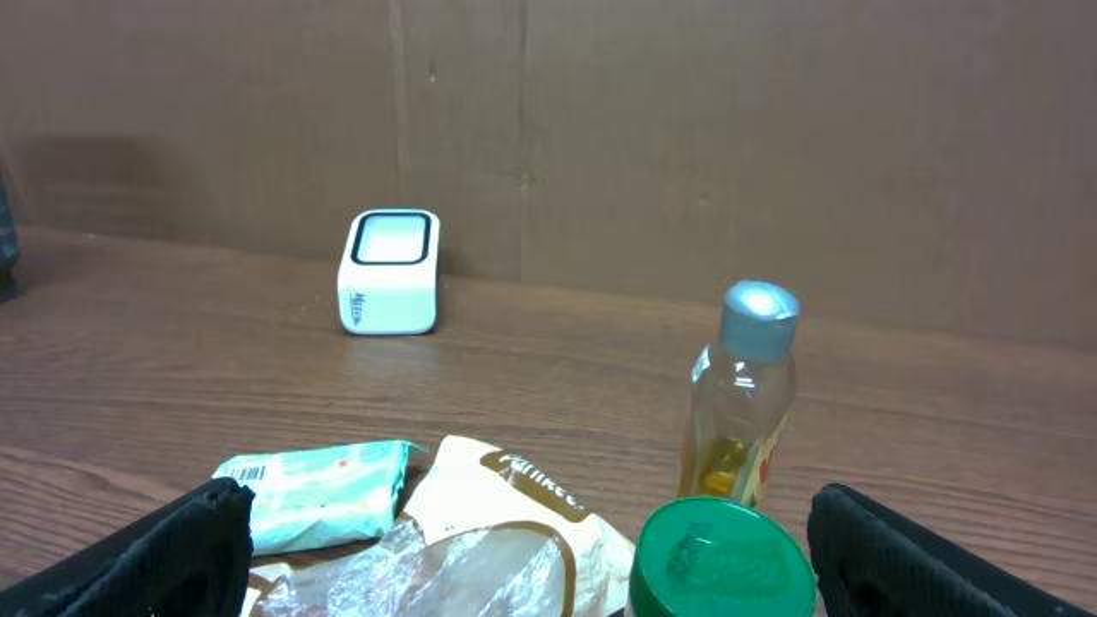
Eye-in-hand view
To fit around the white barcode scanner, the fingers should spread 8.7 cm.
The camera is separated from the white barcode scanner by 52.6 cm.
Measured from the camera, the green-lidded jar at (722, 564) is 20.6 cm away.
